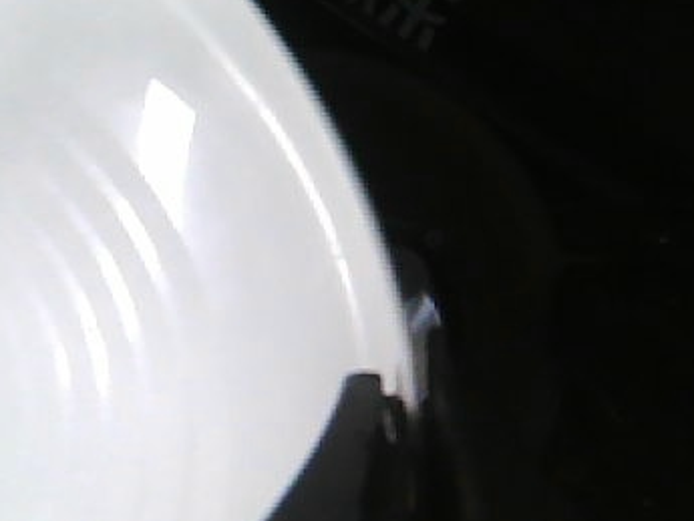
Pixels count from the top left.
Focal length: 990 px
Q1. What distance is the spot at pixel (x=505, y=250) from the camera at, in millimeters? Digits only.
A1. 212

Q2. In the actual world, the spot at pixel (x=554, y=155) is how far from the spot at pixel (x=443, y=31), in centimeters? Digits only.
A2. 3.6

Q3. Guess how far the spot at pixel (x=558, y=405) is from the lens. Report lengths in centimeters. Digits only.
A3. 21.2

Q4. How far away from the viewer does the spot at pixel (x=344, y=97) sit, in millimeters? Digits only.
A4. 218

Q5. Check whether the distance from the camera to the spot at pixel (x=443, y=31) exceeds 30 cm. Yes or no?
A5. No

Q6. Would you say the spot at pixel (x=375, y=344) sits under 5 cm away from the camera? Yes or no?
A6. No

